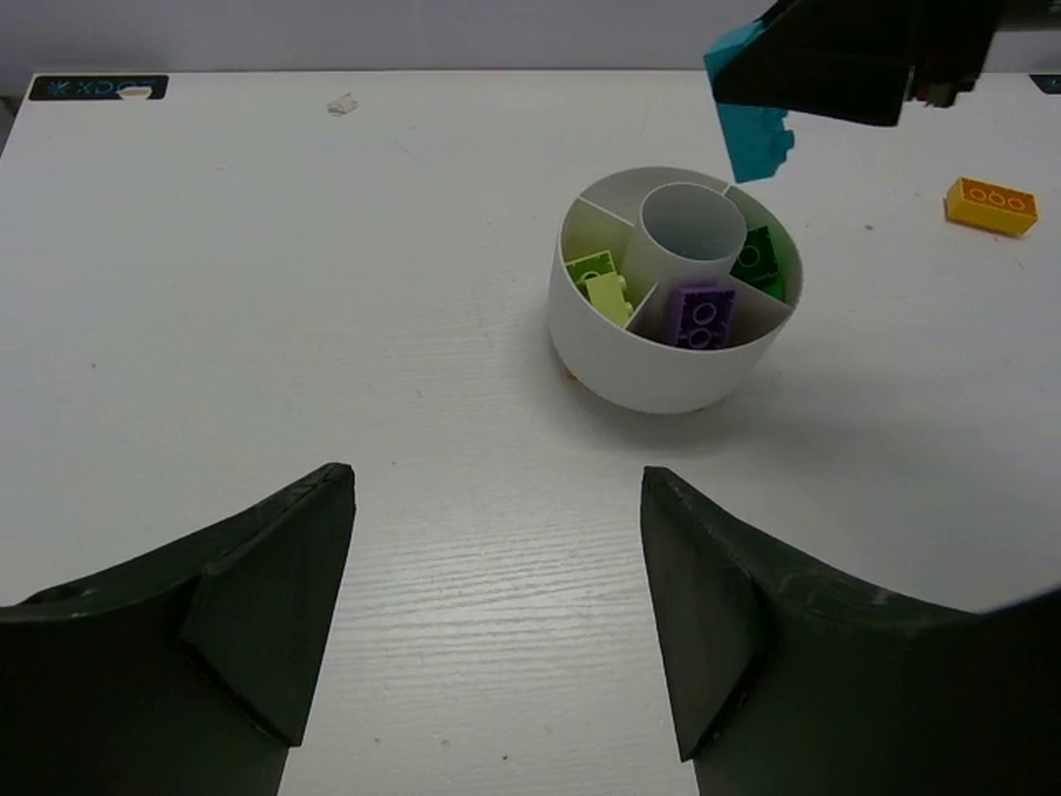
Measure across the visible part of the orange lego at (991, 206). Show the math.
True size ≈ 3.8 cm
Edge pixels: (986, 228), (996, 186)
Size in the image = sqrt((996 - 986)^2 + (228 - 186)^2) = 43 px
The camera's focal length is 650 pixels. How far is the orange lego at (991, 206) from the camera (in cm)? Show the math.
Distance = focal length * true size / size in the image = 650 * 3.8 / 43 = 57.4 cm
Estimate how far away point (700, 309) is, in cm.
37.1
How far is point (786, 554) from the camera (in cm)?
9.2
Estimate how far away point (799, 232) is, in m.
0.539
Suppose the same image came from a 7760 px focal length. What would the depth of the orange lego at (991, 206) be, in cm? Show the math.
Distance = focal length * true size / size in the image = 7760 * 3.8 / 43 = 685.8 cm
